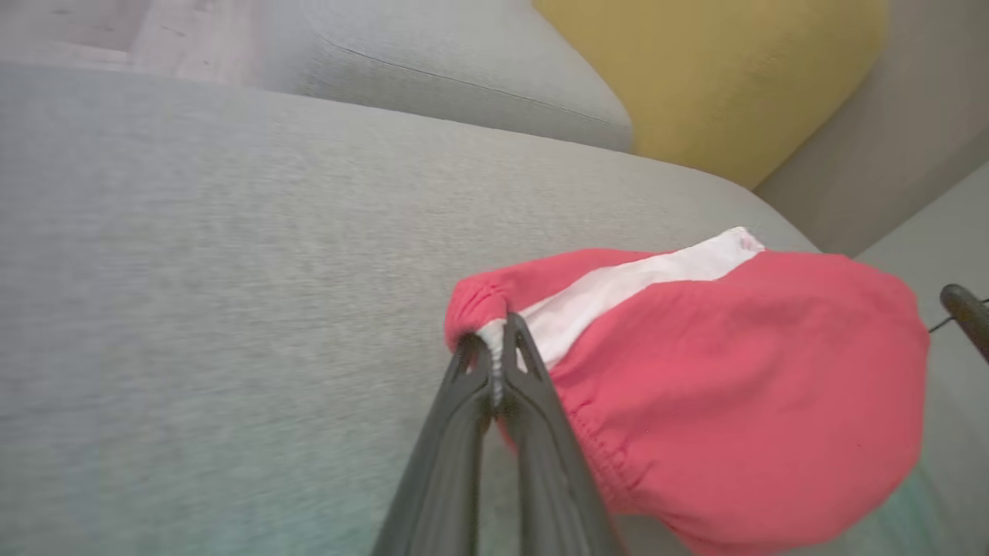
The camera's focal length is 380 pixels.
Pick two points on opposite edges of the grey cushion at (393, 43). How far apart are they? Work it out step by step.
Real size ≈ 53.7 cm
Edges: (259, 20), (602, 80)
Apparent size = √((602 - 259)² + (80 - 20)²) = 348 px
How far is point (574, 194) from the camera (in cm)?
28.0
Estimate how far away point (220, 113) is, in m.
0.197
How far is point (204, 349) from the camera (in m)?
0.117
